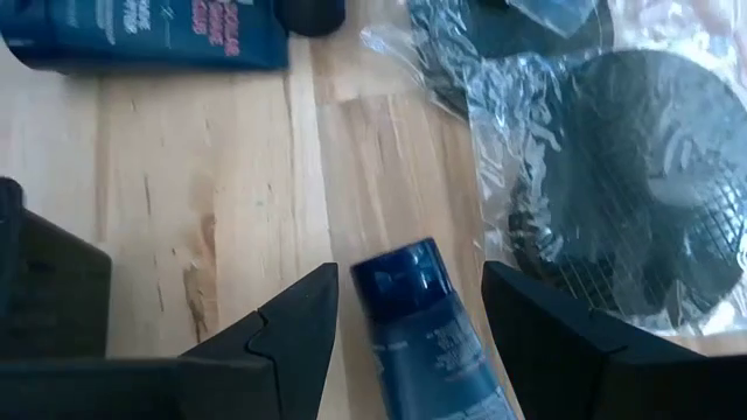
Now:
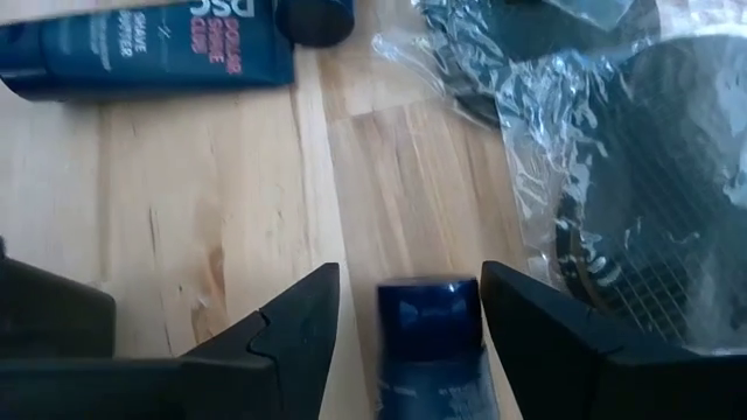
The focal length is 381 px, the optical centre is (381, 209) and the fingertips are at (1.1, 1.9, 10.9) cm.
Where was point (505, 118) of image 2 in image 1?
[474, 109]
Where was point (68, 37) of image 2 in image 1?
[75, 10]
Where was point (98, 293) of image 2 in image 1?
[98, 251]
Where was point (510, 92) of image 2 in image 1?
[480, 87]
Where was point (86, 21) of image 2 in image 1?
out of view
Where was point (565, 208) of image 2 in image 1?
[518, 190]
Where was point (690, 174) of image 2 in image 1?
[623, 166]
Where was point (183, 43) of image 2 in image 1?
[185, 24]
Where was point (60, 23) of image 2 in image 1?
out of view
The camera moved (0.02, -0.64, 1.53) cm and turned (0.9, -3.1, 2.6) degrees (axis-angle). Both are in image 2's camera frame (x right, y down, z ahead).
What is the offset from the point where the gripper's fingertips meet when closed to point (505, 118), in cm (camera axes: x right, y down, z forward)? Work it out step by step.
Match in image 1: (474, 109)
Lens distortion: small
Without the rotation = (474, 109) rotated by (-0.9, 3.1, -2.6) degrees = (491, 109)
Parallax in x = 491 - 505 = -14 px
Pixels from centre = 491 - 381 = 110 px
Depth = (focal length * move right - pixels from centre * move ahead) / parallax = (381 * 0.02 - 110 * 1.53) / (-14) = (7.62 - 168.3) / (-14) = -160.68 / (-14) = 11.5 cm
Right of the camera = (x - centre x) * depth / focal length = (505 - 381) * 11.5 / 381 = 3.7 cm
Down from the camera = (y - centre y) * depth / focal length = (118 - 209) * 11.5 / 381 = -2.7 cm
Offset = (right, down, depth) - fingertips = (3.7, -2.7, 11.5) - (1.1, 1.9, 10.9) = (2.6, -4.6, 0.6) cm
Between the fingers? no
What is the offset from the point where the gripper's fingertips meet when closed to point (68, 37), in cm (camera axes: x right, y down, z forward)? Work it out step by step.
Match in image 1: (75, 10)
Lens distortion: small
Without the rotation = (75, 10) rotated by (-0.9, 3.1, -2.6) degrees = (102, 38)
Parallax in x = 102 - 68 = 34 px
Pixels from centre = 102 - 381 = -279 px
Depth = (focal length * move right - pixels from centre * move ahead) / parallax = (381 * 0.02 - (-279) * 1.53) / 34 = (7.62 - (-426.87)) / 34 = 434.49 / 34 = 12.8 cm
Right of the camera: about -10.7 cm
Down from the camera: about -5.9 cm
Offset = (right, down, depth) - fingertips = (-10.7, -5.9, 12.8) - (1.1, 1.9, 10.9) = (-11.8, -7.8, 1.9) cm
Between the fingers? no
